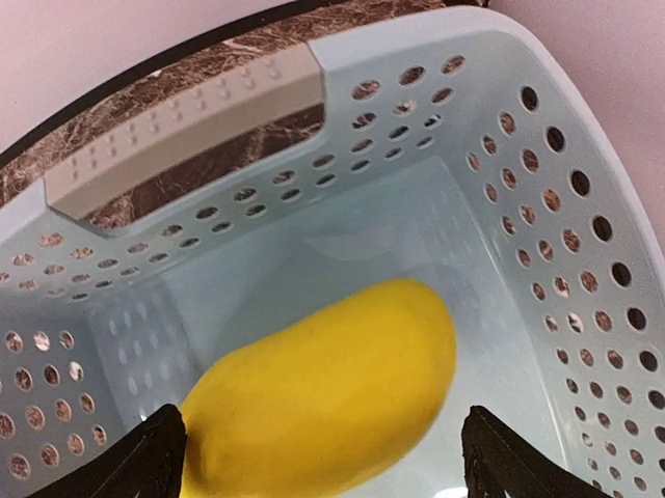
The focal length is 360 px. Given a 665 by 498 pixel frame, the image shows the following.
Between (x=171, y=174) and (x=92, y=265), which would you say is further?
(x=171, y=174)

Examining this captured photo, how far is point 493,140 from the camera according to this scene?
0.120m

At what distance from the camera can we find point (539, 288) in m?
0.123

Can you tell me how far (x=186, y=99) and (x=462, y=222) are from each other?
0.124 metres

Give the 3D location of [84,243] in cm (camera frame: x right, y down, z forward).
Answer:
(-7.7, -0.2, 9.7)

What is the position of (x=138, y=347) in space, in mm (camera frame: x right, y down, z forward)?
(-85, 45, 146)

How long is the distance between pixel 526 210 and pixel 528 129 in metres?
0.033

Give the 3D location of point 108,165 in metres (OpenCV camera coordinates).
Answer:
(-0.053, -0.021, 0.075)

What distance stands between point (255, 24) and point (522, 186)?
194 mm

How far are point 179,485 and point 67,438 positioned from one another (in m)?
0.058

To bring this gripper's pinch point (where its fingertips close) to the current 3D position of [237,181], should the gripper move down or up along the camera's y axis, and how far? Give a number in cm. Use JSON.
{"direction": "up", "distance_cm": 7.4}

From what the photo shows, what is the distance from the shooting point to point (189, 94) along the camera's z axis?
0.077 meters

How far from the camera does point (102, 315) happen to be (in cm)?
14.8

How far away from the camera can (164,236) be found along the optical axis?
12.0 cm

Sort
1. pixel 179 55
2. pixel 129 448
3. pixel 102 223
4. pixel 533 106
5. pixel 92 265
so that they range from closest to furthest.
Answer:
1. pixel 129 448
2. pixel 533 106
3. pixel 92 265
4. pixel 102 223
5. pixel 179 55

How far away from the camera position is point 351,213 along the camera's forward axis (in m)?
0.154

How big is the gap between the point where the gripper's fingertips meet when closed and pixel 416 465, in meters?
0.070

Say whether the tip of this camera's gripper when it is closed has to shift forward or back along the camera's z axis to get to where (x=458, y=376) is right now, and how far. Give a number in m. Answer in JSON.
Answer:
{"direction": "forward", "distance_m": 0.045}

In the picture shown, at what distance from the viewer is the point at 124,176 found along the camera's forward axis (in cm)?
8.1

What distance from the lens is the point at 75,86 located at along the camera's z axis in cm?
19.0

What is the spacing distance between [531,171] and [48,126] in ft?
0.958

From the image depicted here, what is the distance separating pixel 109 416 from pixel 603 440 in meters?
0.216

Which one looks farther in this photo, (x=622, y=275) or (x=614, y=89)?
(x=614, y=89)

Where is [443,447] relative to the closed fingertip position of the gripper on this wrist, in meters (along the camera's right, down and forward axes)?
(0.052, 0.035, 0.040)

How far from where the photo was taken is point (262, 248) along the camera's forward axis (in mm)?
152

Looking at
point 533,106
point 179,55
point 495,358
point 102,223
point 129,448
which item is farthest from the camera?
point 179,55

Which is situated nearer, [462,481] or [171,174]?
[462,481]
